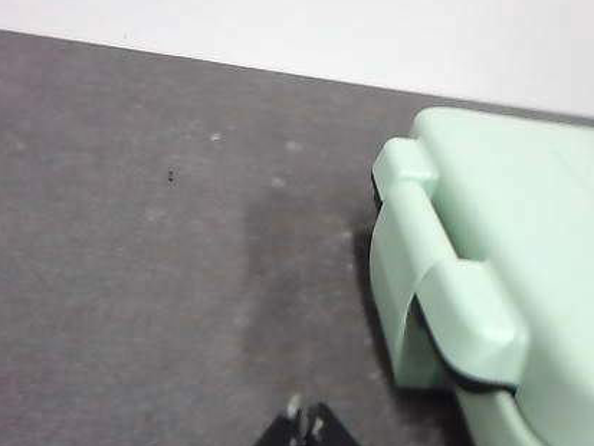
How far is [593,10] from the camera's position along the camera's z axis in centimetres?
70.0

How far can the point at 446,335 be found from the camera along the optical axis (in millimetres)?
237

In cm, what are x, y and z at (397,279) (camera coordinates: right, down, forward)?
(4.6, 2.6, 29.7)

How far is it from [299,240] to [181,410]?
16.2cm

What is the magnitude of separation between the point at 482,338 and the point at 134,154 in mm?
319

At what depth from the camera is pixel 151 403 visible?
10.65 inches

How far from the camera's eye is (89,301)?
322mm

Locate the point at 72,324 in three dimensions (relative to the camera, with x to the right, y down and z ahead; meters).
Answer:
(-0.105, 0.048, 0.305)

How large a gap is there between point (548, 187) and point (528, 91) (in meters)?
0.460

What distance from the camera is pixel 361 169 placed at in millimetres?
519

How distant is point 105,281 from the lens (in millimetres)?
338

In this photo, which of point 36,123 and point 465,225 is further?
point 36,123

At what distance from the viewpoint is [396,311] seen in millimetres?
294

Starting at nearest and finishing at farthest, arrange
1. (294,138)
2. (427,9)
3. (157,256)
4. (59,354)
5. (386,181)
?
(59,354), (386,181), (157,256), (294,138), (427,9)

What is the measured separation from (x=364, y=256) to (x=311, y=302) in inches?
2.58

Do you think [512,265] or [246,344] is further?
[246,344]

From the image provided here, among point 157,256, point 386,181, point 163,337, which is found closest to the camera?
point 163,337

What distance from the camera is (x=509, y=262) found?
10.07 inches

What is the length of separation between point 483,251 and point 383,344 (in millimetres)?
86

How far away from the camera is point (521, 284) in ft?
0.799

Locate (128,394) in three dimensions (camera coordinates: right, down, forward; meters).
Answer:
(-0.071, 0.073, 0.272)

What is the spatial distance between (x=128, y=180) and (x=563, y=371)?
312 millimetres

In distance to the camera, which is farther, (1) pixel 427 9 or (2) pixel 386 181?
(1) pixel 427 9
